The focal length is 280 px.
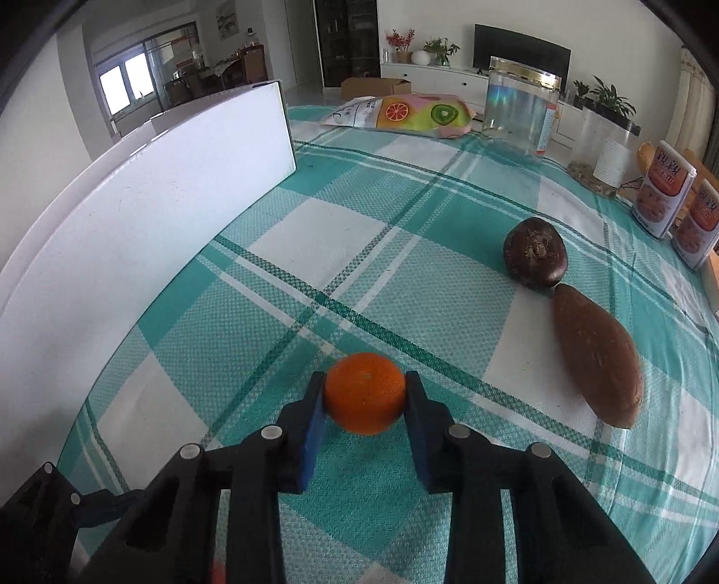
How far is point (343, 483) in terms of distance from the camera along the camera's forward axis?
0.333ft

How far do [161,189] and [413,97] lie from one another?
32.3cm

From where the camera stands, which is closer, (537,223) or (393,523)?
(393,523)

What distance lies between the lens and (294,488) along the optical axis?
6.4 centimetres

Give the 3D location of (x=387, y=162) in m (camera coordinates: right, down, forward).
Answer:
(0.023, -0.146, 0.250)

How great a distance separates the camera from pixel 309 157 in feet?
0.881

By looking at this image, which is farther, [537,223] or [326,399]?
[537,223]

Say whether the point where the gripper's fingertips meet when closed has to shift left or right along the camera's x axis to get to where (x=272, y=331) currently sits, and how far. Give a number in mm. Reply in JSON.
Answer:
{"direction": "left", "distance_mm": 52}

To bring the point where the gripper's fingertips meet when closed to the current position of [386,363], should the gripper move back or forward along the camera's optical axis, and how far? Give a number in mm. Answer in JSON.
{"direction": "back", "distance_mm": 19}

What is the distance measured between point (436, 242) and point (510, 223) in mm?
73

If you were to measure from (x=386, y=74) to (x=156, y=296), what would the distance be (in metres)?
2.975

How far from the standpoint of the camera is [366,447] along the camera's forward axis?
11.0cm

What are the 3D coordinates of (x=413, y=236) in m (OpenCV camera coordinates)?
(0.034, -0.050, 0.184)

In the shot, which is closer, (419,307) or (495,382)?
(495,382)

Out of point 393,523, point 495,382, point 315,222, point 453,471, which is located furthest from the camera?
point 315,222

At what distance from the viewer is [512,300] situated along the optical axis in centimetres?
14.9

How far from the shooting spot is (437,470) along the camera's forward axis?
0.065 metres

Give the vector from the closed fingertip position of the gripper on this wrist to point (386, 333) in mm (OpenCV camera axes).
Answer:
(11, -24, 14)

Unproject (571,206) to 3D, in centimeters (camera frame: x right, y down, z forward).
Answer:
(21.0, -10.4, 20.7)

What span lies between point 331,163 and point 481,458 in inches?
10.97

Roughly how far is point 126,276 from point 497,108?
0.405 meters

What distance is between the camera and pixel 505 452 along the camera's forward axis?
70 millimetres

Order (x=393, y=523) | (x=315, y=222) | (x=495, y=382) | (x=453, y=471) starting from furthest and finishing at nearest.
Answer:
(x=315, y=222)
(x=495, y=382)
(x=393, y=523)
(x=453, y=471)

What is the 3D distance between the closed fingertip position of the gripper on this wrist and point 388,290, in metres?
0.057

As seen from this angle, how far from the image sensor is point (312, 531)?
0.290ft

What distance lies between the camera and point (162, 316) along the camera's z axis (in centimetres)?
15.8

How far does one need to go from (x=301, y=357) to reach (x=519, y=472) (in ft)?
0.364
